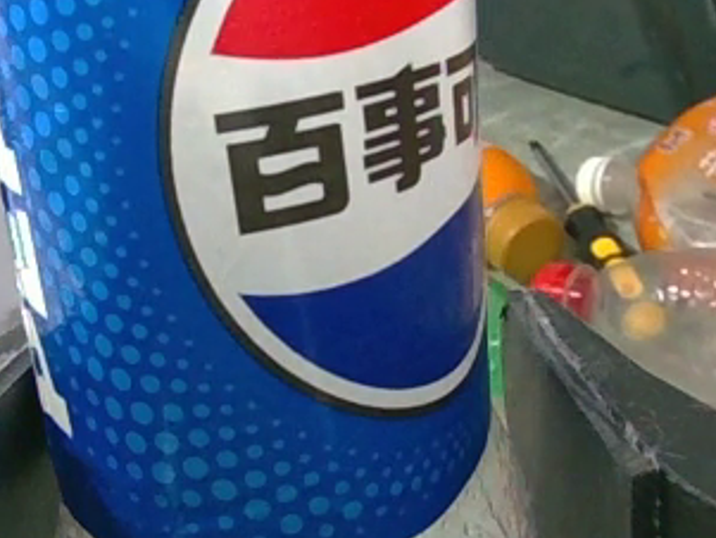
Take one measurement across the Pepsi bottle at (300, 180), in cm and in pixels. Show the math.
Real size ≈ 4.3 cm
Edges: (4, 203), (476, 167)
Apparent size = sqrt((476 - 4)^2 + (203 - 167)^2) = 473 px
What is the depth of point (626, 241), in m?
0.535
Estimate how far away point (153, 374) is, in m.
0.090
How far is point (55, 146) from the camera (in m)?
0.086
